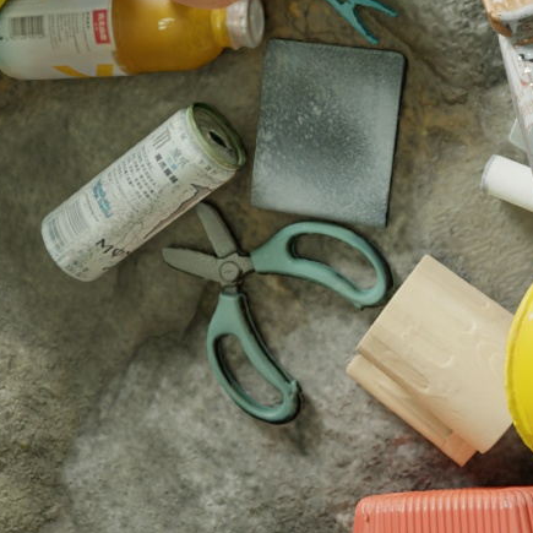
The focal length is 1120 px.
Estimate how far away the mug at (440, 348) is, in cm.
73.7
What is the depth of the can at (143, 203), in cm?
78.0
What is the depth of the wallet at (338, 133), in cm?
76.0
